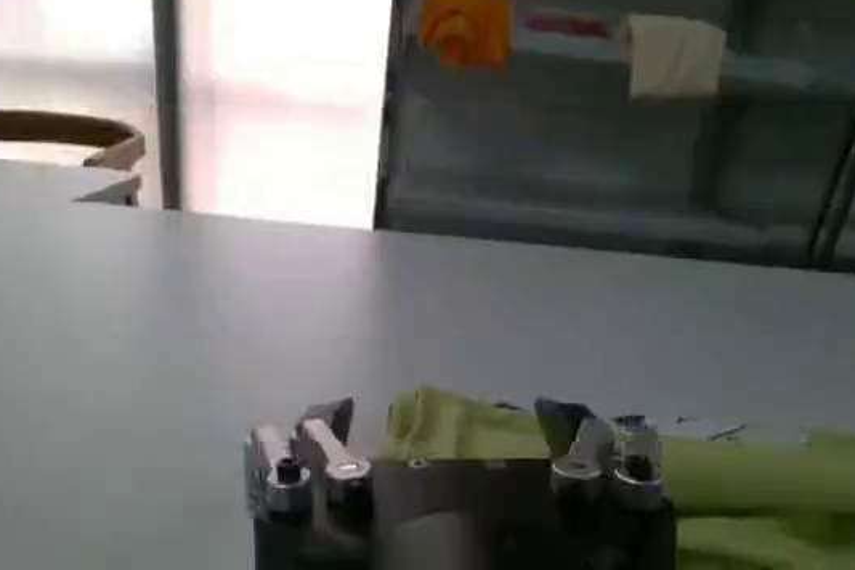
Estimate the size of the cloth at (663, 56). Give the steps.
Real size ~ 19.8 cm
Endpoints: (631, 56), (722, 56)
Apparent size = 722 - 631 = 91 px
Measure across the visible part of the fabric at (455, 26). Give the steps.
Real size ~ 18.1 cm
Endpoints: (419, 26), (509, 26)
Apparent size = 509 - 419 = 90 px
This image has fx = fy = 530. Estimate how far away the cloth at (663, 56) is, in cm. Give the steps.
Depth = focal length * real size / apparent size = 530 * 19.8 / 91 = 115.3 cm
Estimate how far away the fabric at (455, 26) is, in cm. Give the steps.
Depth = focal length * real size / apparent size = 530 * 18.1 / 90 = 106.6 cm
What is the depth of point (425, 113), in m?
1.467
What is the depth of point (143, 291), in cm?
40.7
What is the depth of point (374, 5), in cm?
156.1
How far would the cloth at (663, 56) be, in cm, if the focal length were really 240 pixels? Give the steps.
Depth = focal length * real size / apparent size = 240 * 19.8 / 91 = 52.2 cm
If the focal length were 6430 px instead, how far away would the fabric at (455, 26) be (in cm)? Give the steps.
Depth = focal length * real size / apparent size = 6430 * 18.1 / 90 = 1293.1 cm
